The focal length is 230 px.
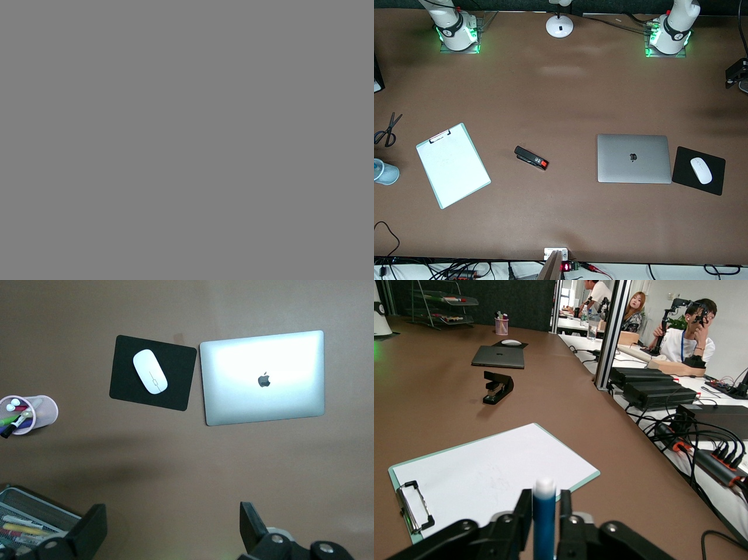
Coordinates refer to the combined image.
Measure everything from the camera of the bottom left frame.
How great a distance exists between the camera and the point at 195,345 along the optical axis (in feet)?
1.859

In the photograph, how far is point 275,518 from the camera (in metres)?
0.632

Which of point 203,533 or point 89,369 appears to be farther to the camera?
point 203,533

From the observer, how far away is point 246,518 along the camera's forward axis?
5.12 inches

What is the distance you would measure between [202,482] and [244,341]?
38.4cm

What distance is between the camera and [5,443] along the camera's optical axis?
2.044 feet

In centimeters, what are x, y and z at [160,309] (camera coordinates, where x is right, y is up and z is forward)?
(-6.9, 27.9, 55.6)

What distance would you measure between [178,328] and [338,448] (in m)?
0.522

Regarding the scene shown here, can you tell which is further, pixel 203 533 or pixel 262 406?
pixel 203 533

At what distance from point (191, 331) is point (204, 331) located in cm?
3.2

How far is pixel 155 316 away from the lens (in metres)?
0.558

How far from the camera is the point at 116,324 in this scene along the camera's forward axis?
565mm

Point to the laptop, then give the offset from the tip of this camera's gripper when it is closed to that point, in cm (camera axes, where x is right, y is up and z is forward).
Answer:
[263, 379], offset (19.9, 17.1, 40.4)

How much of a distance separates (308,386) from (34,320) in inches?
28.19

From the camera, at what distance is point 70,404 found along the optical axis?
0.601 m

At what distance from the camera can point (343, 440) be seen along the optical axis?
59.2cm

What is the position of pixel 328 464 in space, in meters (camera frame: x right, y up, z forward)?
(0.374, -0.112, 0.603)

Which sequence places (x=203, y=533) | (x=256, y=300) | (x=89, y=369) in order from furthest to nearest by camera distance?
(x=203, y=533) > (x=89, y=369) > (x=256, y=300)
